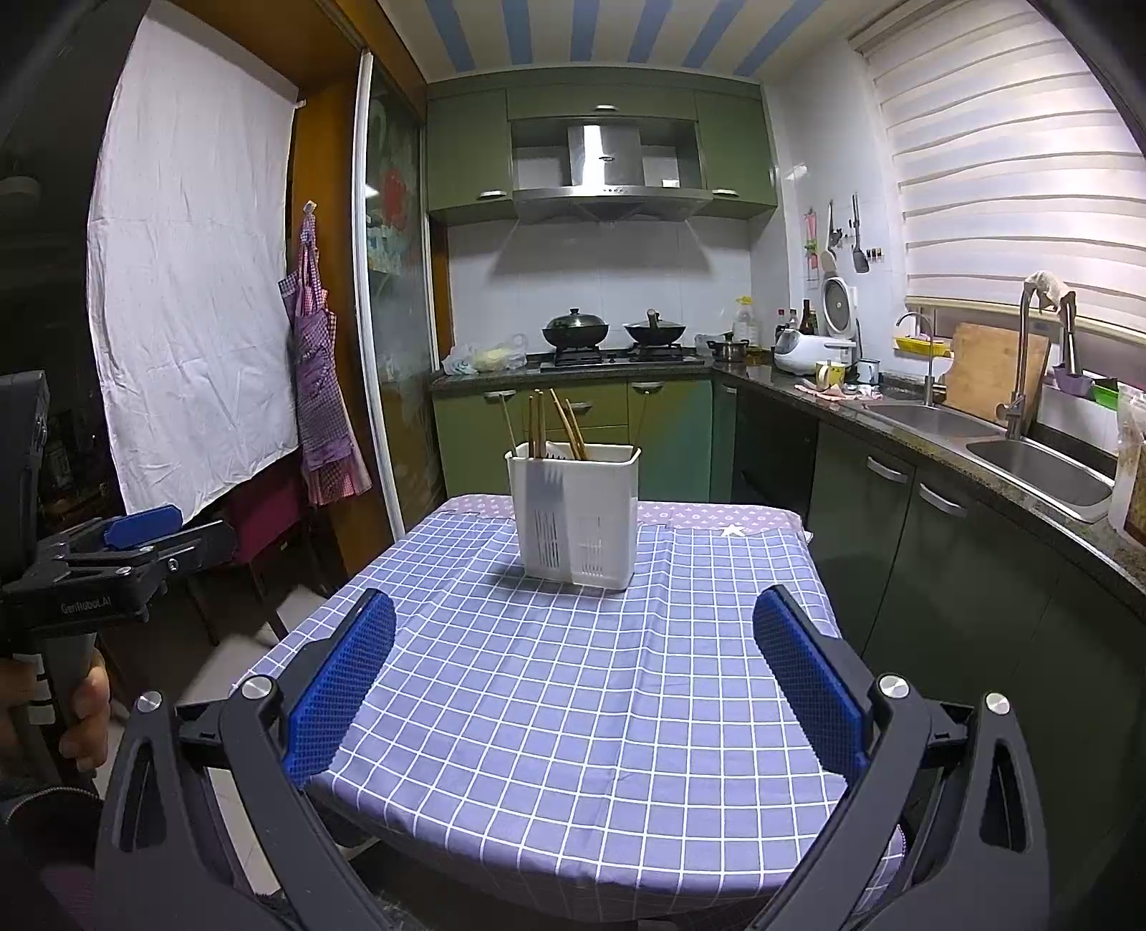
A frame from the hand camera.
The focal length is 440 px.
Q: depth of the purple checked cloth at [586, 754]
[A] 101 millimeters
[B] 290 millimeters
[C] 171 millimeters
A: B
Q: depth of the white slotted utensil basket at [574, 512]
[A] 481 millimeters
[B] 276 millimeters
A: A
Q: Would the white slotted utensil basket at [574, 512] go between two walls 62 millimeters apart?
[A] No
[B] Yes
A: A
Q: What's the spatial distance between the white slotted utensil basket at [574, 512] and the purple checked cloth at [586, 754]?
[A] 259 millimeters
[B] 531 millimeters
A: A
